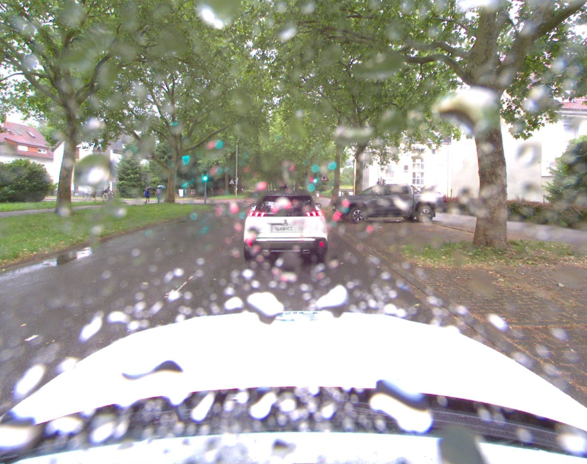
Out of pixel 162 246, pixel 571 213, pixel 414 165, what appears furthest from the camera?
pixel 414 165

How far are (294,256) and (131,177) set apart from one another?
48280 mm

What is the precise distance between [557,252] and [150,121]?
104 ft

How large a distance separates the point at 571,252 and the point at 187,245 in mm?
9079

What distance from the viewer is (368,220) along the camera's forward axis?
1634 centimetres

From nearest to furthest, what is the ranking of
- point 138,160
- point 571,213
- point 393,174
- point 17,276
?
point 17,276 < point 571,213 < point 138,160 < point 393,174

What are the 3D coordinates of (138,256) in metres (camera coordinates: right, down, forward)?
(-3.57, 0.52, 7.55)

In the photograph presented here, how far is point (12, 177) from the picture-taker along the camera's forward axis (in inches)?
1069

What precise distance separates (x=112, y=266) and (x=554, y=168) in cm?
2634

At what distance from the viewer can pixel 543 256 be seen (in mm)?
6844

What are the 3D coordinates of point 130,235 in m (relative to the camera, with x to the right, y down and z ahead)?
(-5.47, 0.08, 10.93)

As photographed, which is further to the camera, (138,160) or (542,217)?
(138,160)

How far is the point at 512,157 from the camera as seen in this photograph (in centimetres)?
2422

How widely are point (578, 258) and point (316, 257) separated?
5.25 metres

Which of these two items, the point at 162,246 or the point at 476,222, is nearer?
the point at 476,222

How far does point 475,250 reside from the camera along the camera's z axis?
7.26 metres

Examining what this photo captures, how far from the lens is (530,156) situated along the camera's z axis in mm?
22624

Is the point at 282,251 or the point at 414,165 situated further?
the point at 414,165

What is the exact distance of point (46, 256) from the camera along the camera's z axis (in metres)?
7.56

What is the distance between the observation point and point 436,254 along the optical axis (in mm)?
7311

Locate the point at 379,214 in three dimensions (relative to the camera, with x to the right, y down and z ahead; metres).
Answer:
(3.94, -0.85, 15.25)

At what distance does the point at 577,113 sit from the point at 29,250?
98.1ft

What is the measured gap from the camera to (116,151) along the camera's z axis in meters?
49.0
